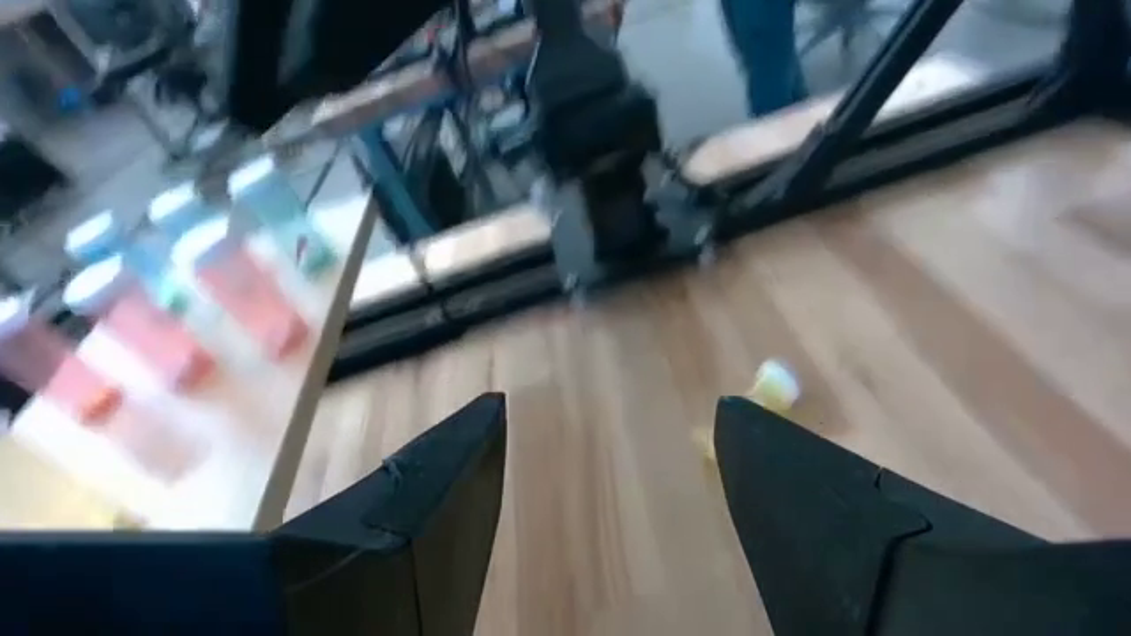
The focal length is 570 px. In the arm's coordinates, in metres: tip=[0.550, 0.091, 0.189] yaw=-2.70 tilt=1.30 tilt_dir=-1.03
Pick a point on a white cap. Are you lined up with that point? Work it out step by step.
White cap: at (96, 288)
Where the gripper would land if it went straight down: below the image
Error right in the image ≈ -0.220 m
Error up in the image ≈ 0.129 m
Image right, in the arm's axes = (cos(yaw), sin(yaw)) = (cos(-2.70), sin(-2.70)) = (-0.904, -0.427)
Image up, in the arm's axes = (-sin(yaw), cos(yaw)) = (0.427, -0.904)
Move = error right × image right + error up × image up = -0.220 × (-0.904, -0.427) + 0.129 × (0.427, -0.904) = (0.254, -0.023) m
New position = tip + move = (0.550, 0.091) + (0.254, -0.023) = (0.804, 0.068) m
Distance to move = √(0.254² + (-0.023)²) = 0.255 m
Lined up (within 0.02 m)? 0.255 ≥ 0.02, so no
